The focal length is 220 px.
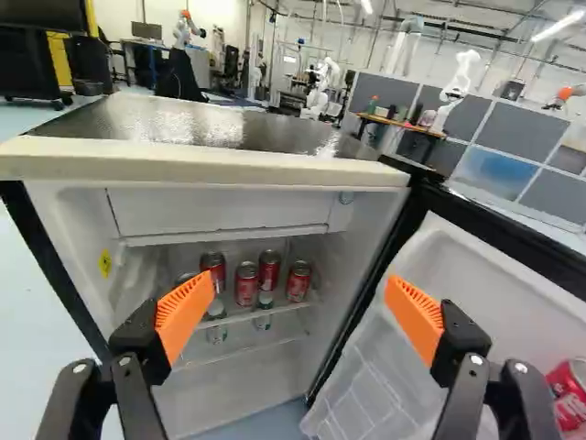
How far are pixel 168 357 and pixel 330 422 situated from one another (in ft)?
1.847

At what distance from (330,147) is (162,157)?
253mm

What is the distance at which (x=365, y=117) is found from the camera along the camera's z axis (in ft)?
9.006

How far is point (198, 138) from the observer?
26.3 centimetres

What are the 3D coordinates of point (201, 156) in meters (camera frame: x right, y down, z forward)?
(-0.101, -0.074, 0.218)

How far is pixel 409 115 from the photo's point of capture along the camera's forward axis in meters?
2.847

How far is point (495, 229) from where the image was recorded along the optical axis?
0.246 metres

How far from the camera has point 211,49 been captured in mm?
5296

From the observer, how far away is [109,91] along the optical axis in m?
3.208

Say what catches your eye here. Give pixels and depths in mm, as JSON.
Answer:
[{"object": "greenish can", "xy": [217, 335], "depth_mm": 604}, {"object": "open fridge", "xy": [221, 203], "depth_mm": 326}, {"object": "red can", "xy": [245, 284], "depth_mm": 493}]

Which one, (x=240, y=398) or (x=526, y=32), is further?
(x=526, y=32)

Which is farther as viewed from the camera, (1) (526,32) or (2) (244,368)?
(1) (526,32)

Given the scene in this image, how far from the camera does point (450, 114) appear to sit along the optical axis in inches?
108.85

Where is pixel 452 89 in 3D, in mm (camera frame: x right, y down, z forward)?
(1482, -1398, 2137)

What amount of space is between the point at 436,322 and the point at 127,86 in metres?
6.595

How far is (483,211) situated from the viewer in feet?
0.833

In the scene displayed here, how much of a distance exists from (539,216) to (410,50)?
2847 millimetres

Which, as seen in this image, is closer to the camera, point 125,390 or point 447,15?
point 125,390
